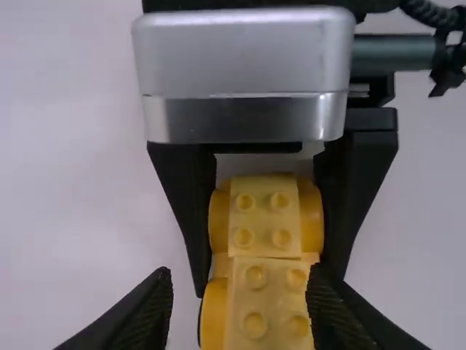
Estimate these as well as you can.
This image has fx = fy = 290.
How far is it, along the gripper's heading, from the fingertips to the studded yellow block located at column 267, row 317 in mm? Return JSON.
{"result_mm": 6}
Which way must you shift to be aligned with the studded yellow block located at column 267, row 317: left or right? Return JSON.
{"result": "right"}
